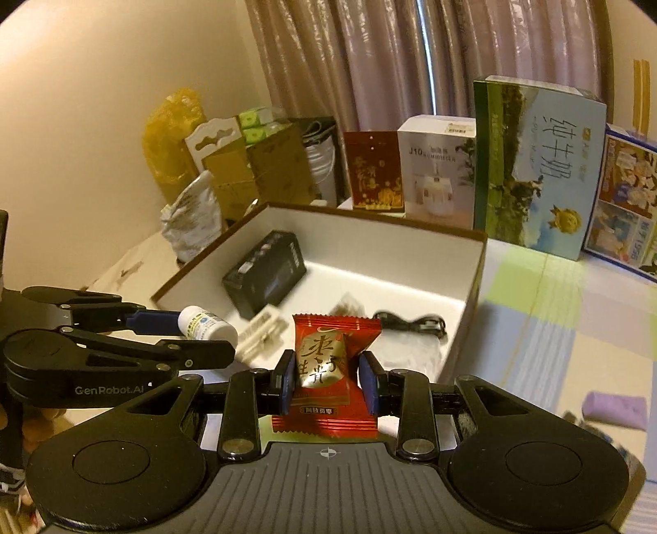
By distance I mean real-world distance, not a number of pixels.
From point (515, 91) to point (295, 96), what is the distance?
1.63m

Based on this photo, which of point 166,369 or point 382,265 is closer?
point 166,369

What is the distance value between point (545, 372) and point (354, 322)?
0.958 feet

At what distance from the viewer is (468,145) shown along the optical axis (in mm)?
399

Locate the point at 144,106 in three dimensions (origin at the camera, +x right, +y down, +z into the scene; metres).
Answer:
(-0.924, -0.888, 1.147)

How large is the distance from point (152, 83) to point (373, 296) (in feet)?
5.14

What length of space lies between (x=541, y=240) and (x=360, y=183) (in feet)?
1.16

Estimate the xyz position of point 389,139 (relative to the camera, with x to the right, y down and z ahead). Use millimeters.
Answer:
(107, -254, 492)

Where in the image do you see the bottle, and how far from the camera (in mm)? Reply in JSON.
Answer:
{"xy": [205, 324], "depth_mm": 189}

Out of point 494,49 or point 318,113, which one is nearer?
point 494,49

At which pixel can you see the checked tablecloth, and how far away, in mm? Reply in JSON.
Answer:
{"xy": [546, 312], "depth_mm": 343}

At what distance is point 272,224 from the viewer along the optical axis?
1.627 feet

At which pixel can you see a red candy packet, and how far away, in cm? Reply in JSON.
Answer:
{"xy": [328, 369], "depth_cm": 12.6}

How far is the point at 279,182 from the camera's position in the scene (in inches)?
47.95

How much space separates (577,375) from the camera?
26.4 centimetres

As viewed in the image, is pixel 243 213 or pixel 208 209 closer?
pixel 208 209

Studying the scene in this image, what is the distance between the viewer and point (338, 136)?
58.72 inches

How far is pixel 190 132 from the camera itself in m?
1.20

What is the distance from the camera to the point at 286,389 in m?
0.10

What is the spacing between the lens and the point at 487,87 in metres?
0.32
